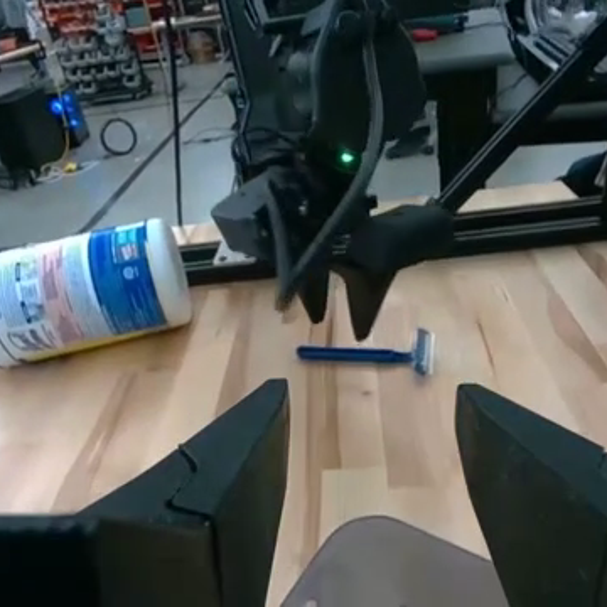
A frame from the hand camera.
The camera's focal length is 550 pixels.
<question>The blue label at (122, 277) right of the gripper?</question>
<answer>No</answer>
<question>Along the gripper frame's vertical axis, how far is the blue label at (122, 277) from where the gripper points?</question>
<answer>Down: 3.3 in</answer>
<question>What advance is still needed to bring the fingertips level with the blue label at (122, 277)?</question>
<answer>14.4 in</answer>
